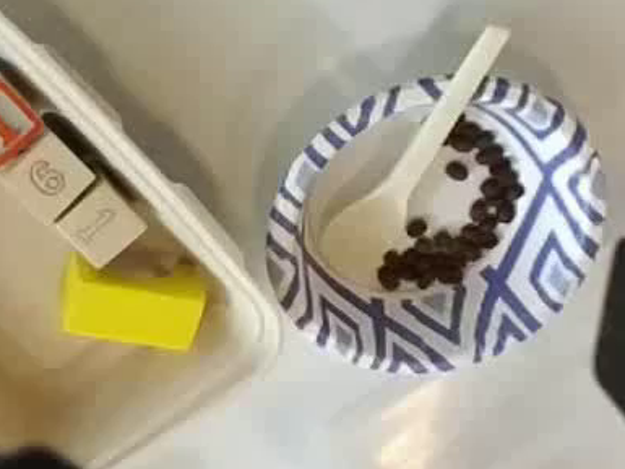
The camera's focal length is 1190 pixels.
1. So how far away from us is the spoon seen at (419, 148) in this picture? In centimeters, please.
About 54 centimetres.
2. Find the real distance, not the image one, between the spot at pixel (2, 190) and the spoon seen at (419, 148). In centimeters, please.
Approximately 19 centimetres.
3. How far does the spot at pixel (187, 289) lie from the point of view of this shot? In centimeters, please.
Maybe 55 centimetres.
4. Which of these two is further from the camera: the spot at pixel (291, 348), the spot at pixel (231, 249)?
The spot at pixel (291, 348), I'd say.
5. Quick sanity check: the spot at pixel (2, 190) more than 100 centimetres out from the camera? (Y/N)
N
